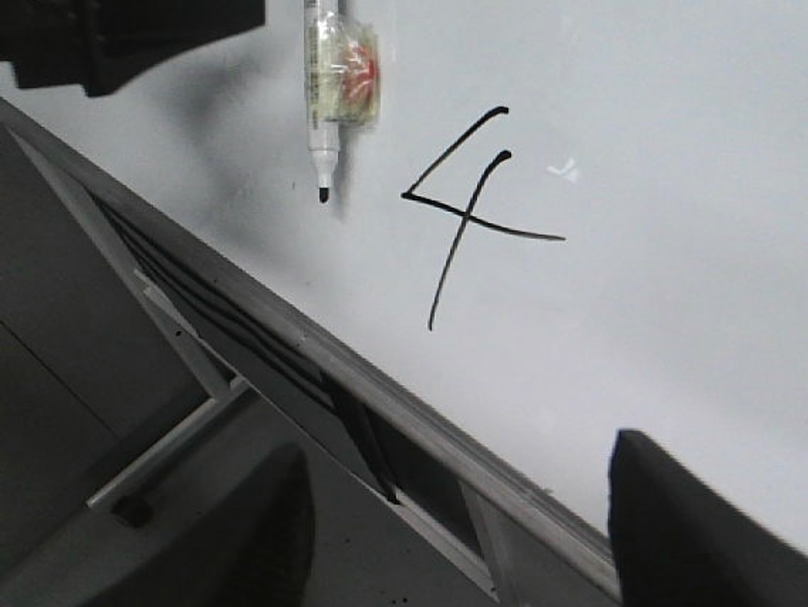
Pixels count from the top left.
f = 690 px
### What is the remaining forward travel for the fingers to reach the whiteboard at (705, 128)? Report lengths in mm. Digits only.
148

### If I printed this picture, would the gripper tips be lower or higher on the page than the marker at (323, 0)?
lower

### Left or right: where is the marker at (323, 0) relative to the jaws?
left

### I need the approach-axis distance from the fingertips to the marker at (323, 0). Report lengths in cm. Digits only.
26.6

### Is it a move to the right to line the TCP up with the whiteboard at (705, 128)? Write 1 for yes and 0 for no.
1

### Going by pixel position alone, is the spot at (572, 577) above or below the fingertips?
below

